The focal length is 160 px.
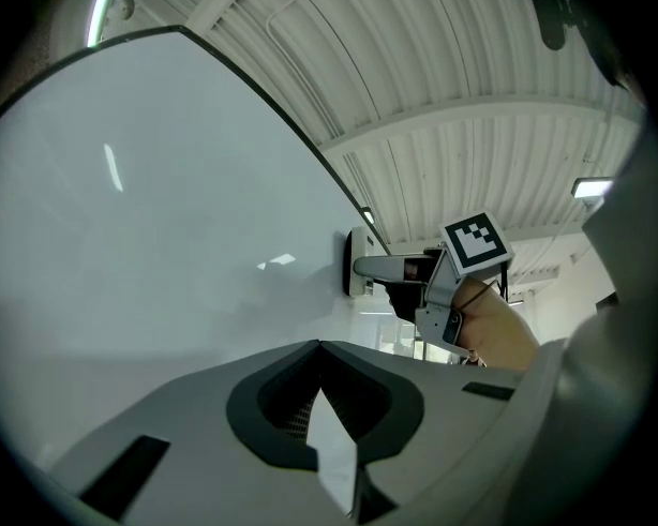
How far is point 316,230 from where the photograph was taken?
240 mm

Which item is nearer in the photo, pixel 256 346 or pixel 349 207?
pixel 256 346

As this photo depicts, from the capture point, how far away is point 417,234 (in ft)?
7.324

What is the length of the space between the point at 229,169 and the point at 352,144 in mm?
1327

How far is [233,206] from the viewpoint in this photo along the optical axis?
0.139m

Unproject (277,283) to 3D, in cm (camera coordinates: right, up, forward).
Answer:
(-5.7, -2.3, 17.3)

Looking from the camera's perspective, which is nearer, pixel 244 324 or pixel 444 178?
pixel 244 324

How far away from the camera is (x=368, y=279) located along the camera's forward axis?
0.250 meters

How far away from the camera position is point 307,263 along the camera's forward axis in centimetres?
21.5

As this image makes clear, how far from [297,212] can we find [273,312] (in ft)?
0.433

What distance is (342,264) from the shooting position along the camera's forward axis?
0.943 ft

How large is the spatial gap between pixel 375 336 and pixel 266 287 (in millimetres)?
313

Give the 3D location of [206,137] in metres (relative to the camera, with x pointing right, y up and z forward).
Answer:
(-0.124, 0.128, 0.113)

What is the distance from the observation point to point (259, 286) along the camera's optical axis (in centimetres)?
15.5

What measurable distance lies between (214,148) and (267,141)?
0.081 metres

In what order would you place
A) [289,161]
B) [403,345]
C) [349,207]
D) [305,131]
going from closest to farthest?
1. [289,161]
2. [349,207]
3. [403,345]
4. [305,131]

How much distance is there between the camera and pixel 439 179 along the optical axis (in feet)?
4.566

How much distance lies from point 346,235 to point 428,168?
5.350 ft

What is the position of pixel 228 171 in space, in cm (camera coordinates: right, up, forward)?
(-10.2, 9.4, 13.6)

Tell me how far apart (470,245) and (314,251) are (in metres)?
0.191

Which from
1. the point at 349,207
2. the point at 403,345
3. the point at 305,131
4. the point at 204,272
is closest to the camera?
the point at 204,272

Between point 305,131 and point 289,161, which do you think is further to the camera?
point 305,131

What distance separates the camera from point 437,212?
5.884ft
